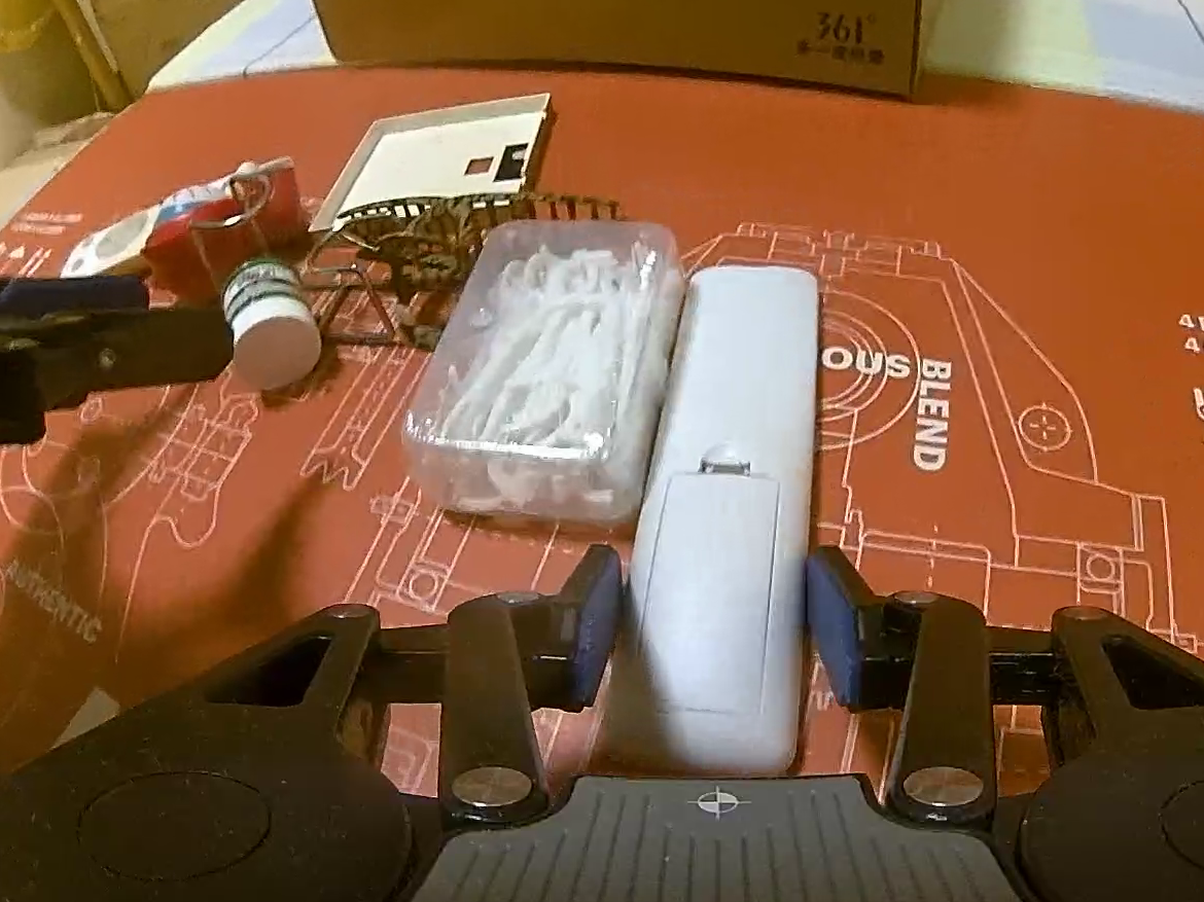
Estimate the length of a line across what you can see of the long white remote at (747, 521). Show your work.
True span ≈ 3.3 cm
Endpoints: (640, 514), (808, 525)
Span in pixels = √((808 - 640)² + (525 - 514)²) = 168 px
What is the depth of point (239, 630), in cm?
16.8
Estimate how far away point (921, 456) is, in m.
0.19
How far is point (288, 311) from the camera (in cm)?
20.8
